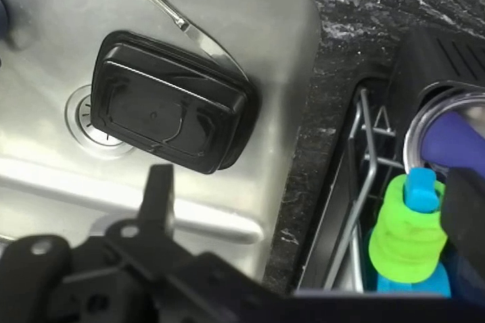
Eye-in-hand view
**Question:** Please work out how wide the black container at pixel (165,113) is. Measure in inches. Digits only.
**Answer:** 5.8

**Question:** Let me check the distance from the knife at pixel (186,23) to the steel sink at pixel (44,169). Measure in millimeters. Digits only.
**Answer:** 345

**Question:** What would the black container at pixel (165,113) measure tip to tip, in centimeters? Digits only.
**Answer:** 22.0

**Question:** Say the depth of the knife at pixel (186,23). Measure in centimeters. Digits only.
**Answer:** 61.4

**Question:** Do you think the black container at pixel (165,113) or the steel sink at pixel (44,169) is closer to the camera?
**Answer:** black container

